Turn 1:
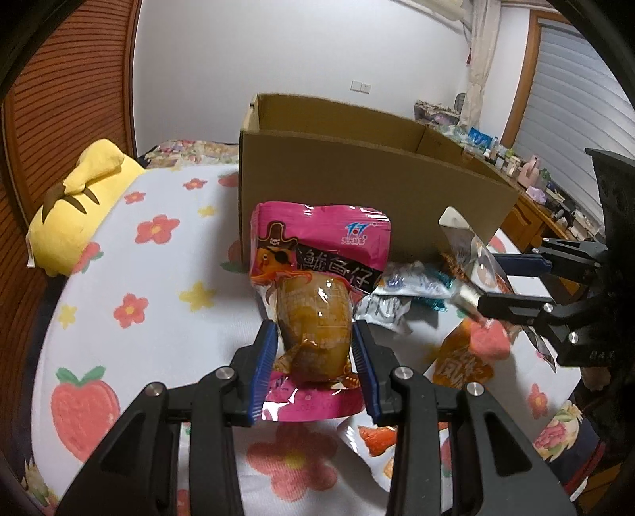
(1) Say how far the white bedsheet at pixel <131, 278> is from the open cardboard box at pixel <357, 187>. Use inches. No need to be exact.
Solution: around 8 in
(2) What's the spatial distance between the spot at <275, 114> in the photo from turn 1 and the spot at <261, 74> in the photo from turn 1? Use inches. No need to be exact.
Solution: around 67 in
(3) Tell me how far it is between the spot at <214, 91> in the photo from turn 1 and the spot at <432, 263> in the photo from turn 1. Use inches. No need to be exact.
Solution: around 79 in
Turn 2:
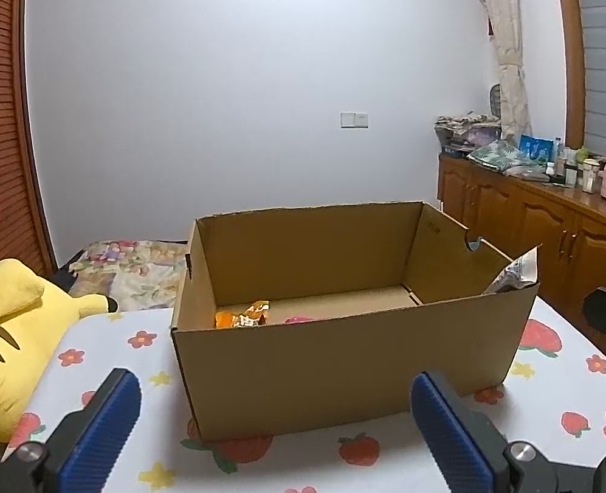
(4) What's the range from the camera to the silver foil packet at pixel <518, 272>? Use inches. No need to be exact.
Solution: around 10 in
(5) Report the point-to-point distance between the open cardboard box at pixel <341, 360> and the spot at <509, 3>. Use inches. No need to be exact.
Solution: around 91 in
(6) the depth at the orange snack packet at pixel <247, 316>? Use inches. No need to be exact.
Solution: around 17 in
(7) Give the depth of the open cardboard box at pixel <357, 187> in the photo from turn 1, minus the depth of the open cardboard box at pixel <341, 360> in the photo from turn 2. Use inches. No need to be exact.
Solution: -4 in
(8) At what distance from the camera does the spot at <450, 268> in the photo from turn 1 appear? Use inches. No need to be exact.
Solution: around 9 in
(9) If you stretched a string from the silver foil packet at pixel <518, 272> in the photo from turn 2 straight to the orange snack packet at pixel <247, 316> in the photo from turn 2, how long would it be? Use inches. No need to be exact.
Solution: around 12 in
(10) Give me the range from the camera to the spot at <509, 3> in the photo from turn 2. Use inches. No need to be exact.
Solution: around 62 in
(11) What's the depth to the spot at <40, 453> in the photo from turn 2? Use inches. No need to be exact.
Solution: around 2 in
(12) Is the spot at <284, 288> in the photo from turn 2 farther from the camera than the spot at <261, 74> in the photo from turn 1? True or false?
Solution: false
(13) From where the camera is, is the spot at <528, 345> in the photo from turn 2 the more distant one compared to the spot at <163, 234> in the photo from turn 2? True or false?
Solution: false
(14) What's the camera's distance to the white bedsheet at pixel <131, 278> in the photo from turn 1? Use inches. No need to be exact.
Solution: around 7 in
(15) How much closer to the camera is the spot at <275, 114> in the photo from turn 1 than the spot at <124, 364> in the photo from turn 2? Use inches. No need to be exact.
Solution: 2 in
